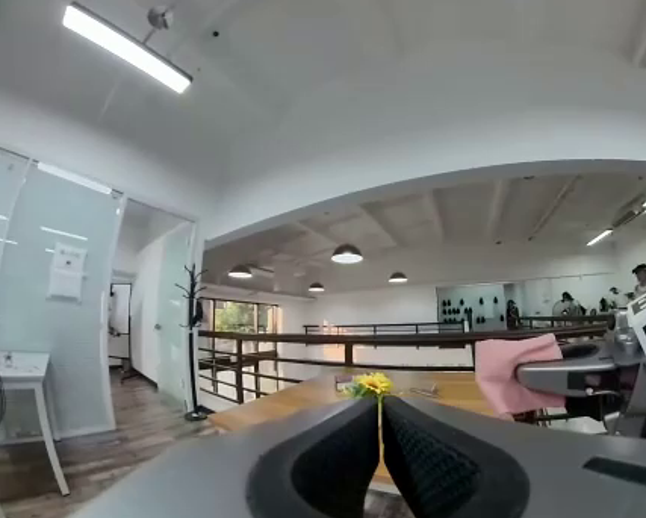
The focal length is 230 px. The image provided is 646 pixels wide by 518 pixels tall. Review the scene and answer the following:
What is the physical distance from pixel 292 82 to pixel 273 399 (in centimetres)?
291.5

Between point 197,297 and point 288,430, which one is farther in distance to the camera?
point 197,297

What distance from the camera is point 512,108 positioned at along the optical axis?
128.4cm

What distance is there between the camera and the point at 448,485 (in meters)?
0.04

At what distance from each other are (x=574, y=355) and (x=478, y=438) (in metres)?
0.25

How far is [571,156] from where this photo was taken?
956mm

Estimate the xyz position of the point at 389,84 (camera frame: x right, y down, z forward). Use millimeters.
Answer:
(567, -1770, 1957)

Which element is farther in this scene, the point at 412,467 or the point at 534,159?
the point at 534,159

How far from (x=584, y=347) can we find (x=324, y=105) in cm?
291.1

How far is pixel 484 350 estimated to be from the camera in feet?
0.71

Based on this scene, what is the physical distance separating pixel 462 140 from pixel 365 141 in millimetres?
845

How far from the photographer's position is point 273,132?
280.6 cm

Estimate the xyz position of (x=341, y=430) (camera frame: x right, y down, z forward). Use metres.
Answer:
(0.004, 0.063, 0.071)

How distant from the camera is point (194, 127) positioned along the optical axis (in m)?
2.57

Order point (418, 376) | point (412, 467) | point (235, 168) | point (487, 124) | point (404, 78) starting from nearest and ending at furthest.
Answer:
point (412, 467) < point (418, 376) < point (487, 124) < point (404, 78) < point (235, 168)

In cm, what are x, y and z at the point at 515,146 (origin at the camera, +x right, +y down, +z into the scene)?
(132.5, -87.9, 121.4)

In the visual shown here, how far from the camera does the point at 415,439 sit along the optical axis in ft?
0.21

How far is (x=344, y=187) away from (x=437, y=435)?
200.4 cm

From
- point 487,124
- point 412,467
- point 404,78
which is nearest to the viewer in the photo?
point 412,467

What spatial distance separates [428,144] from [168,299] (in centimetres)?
338.7

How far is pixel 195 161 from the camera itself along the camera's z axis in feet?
9.39

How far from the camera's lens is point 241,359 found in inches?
92.16

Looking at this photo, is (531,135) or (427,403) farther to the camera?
(531,135)
